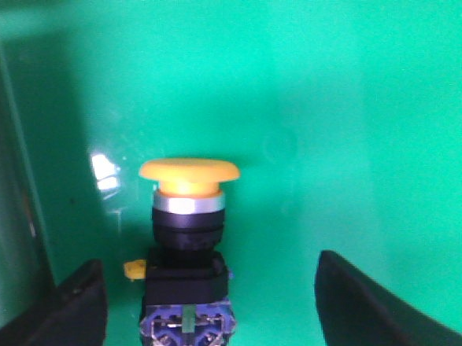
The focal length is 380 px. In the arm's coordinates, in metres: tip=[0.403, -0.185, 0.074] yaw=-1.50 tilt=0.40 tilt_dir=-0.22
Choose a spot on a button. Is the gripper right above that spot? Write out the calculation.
Button: at (188, 267)
Where the gripper would land: (210, 275)
Offset right in the image ≈ -0.007 m
Offset up in the image ≈ 0.002 m
Image right, in the arm's axes = (cos(yaw), sin(yaw)) = (cos(-1.50), sin(-1.50)) = (0.071, -0.997)
Image up, in the arm's axes = (-sin(yaw), cos(yaw)) = (0.997, 0.071)
Move = offset right × image right + offset up × image up = -0.007 × (0.071, -0.997) + 0.002 × (0.997, 0.071) = (0.001, 0.007) m
Target = tip + move = (0.403, -0.185) + (0.001, 0.007) = (0.404, -0.178) m
Distance to move = √(0.001² + 0.007²) = 0.007 m
Lined up (within 0.02 m)? 0.007 < 0.02, so yes
